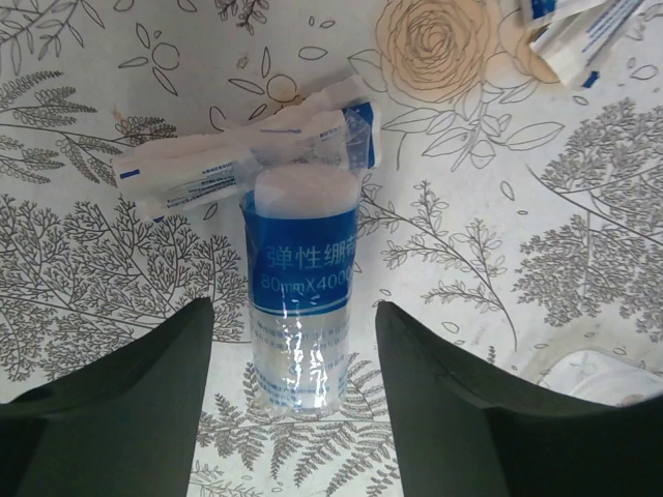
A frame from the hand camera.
At what distance from the camera does the surface at (x=513, y=110) appear?
[A] 7.7 cm
[B] 3.8 cm
[C] 31.6 cm
[D] 15.6 cm
[D] 15.6 cm

How far is the surface at (x=513, y=110) away from the surface at (x=35, y=340)?
[A] 5.9 cm
[B] 10.7 cm
[C] 19.6 cm
[C] 19.6 cm

Estimate the camera's range to the surface at (x=199, y=442).
[A] 43.0 cm
[B] 4.1 cm
[C] 8.9 cm
[D] 19.6 cm
[D] 19.6 cm

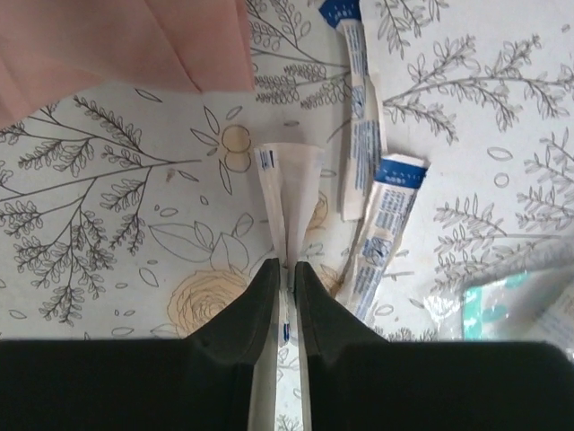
At what distance from the camera does the surface at (x=4, y=283) appear?
[A] 14.9 cm
[B] 7.5 cm
[C] 10.6 cm
[D] 21.0 cm
[A] 14.9 cm

How far is the surface at (x=4, y=283) away from the surface at (x=383, y=208)?
[A] 4.4 cm
[B] 14.9 cm
[C] 27.3 cm
[D] 8.1 cm
[B] 14.9 cm

Estimate the camera's range to the surface at (x=383, y=208).
[A] 28.4 cm
[B] 54.6 cm
[C] 105.0 cm
[D] 14.8 cm
[D] 14.8 cm

